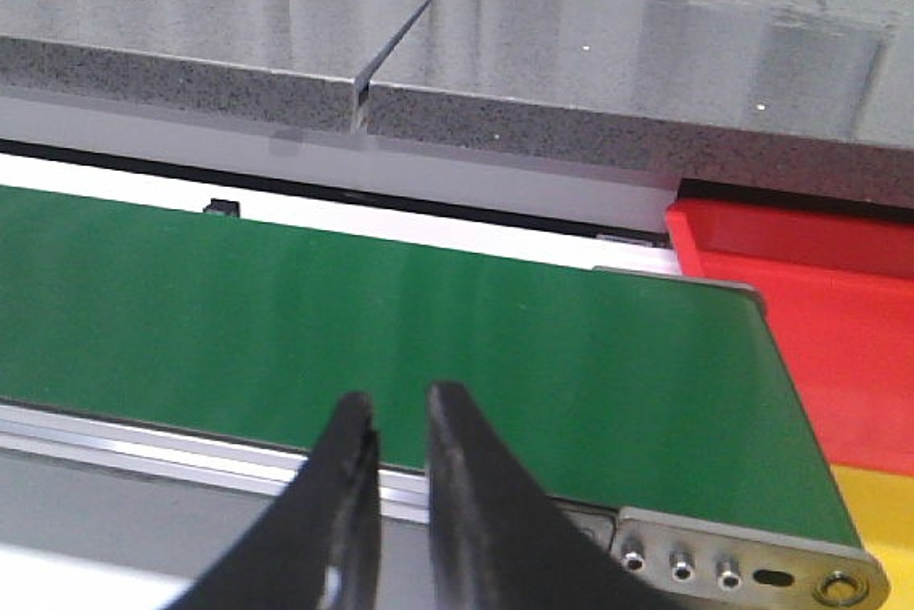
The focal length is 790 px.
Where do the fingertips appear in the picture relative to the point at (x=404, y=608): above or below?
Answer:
above
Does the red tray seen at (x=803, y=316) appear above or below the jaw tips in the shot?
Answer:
above
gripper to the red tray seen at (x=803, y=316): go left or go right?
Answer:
right
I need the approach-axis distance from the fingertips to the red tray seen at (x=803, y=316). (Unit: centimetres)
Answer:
34.2cm
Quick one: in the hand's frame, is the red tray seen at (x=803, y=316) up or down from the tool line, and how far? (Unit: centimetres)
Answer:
down 14.8cm
